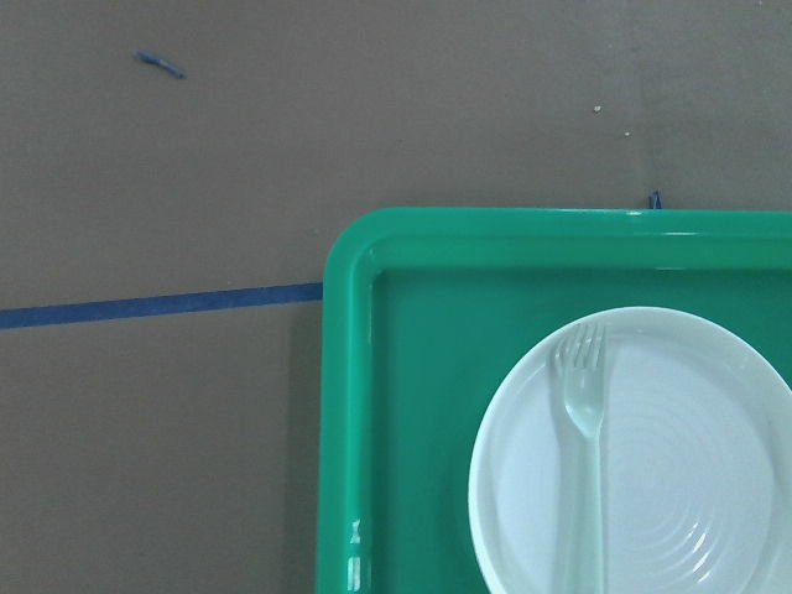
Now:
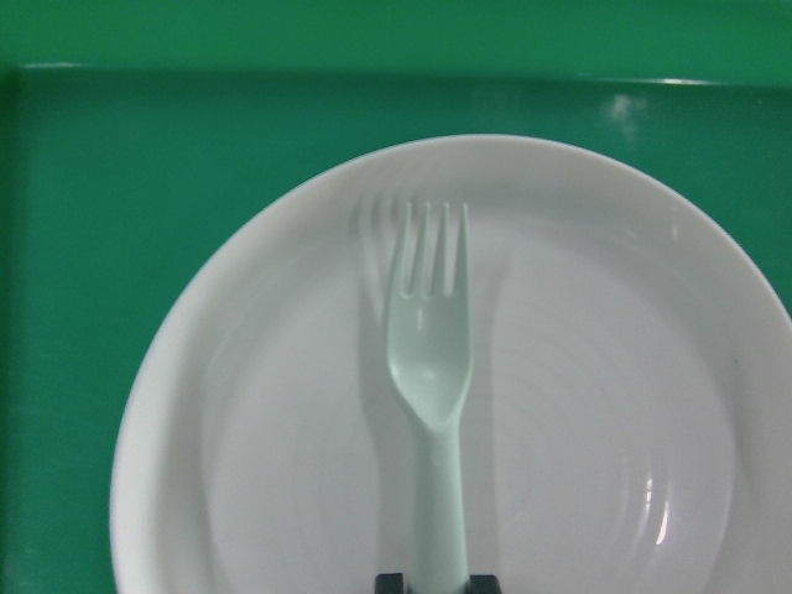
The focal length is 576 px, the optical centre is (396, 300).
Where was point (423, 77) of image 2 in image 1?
[588, 268]
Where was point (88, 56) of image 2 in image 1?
[423, 263]
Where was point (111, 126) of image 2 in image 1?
[431, 297]
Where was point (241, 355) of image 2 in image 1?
[508, 418]
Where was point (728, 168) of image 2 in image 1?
[751, 314]
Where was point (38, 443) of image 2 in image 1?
[400, 465]
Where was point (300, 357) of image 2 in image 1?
[536, 419]
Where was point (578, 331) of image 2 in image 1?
[678, 404]
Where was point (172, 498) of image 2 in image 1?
[480, 492]
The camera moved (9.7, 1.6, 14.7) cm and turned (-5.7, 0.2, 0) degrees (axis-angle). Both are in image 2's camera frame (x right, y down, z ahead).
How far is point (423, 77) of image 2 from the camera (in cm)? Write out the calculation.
Same point in image 1: (588, 268)
Lens distortion: small
Without the rotation = (588, 268) rotated by (5.7, -0.2, 0) degrees = (588, 210)
Disparity in x = 588 − 423 = 165 px
Pixels from centre = 588 − 396 = 192 px
Depth = (focal length × move right − pixels from centre × move ahead) ÷ disparity = (576 × 9.7 − 192 × 14.7) ÷ 165 = (5587.2 − 2822.4) ÷ 165 = 2764.8 ÷ 165 = 16.8 cm
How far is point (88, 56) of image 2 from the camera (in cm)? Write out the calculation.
Same point in image 1: (423, 263)
Lens distortion: small
Without the rotation = (423, 263) rotated by (5.7, -0.2, 0) degrees = (421, 205)
Disparity in x = 421 − 88 = 333 px
Pixels from centre = 421 − 396 = 25 px
Depth = (focal length × move right − pixels from centre × move ahead) ÷ disparity = (576 × 9.7 − 25 × 14.7) ÷ 333 = (5587.2 − 367.5) ÷ 333 = 5219.7 ÷ 333 = 15.7 cm
